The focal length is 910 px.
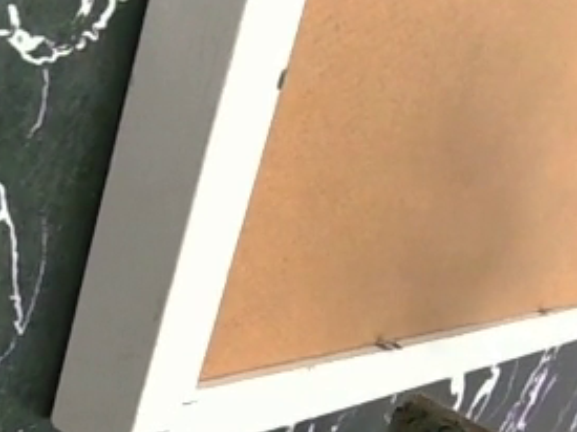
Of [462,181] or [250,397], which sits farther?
[462,181]

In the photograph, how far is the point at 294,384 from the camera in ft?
0.796

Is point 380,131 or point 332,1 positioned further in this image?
point 380,131

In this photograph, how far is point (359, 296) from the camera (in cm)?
26.6

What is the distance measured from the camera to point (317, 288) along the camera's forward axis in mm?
244

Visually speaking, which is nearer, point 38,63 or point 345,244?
point 38,63

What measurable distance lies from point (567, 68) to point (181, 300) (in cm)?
20.1

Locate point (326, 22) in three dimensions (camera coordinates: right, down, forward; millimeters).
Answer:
(7, -42, 207)

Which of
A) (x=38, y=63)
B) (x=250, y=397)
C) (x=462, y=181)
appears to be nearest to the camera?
(x=38, y=63)

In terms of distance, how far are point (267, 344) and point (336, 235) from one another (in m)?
0.034

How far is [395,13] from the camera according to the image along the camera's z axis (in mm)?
232

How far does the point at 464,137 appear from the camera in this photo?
0.948 ft

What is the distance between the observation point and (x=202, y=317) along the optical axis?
19.7cm

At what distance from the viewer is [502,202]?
332 millimetres

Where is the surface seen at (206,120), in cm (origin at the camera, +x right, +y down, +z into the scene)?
(-1.7, -1.9, 18.1)

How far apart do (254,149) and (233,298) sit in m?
0.040

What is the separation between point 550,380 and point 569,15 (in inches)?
11.57

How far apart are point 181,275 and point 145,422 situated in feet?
0.112

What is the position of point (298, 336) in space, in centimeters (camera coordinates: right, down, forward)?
(0.2, 3.2, 24.4)

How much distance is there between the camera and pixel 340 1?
21.0 cm

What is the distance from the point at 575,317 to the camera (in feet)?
1.461

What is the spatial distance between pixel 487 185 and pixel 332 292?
0.089 metres

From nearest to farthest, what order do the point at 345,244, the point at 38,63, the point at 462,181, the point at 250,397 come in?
1. the point at 38,63
2. the point at 250,397
3. the point at 345,244
4. the point at 462,181
